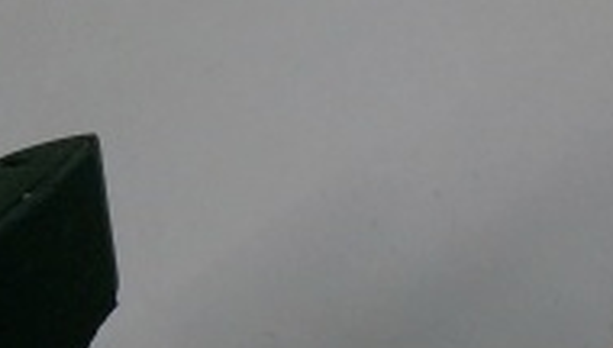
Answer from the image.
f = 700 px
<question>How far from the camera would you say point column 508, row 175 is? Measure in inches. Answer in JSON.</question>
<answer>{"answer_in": 6.6}</answer>
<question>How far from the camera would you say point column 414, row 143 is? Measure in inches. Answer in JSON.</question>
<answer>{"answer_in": 7.1}</answer>
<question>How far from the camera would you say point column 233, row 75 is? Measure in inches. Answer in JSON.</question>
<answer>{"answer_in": 8.2}</answer>
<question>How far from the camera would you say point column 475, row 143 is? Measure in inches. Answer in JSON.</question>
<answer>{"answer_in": 6.9}</answer>
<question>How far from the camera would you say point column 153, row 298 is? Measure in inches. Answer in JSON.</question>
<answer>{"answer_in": 7.0}</answer>
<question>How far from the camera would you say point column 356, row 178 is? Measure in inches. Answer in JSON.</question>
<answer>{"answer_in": 7.1}</answer>
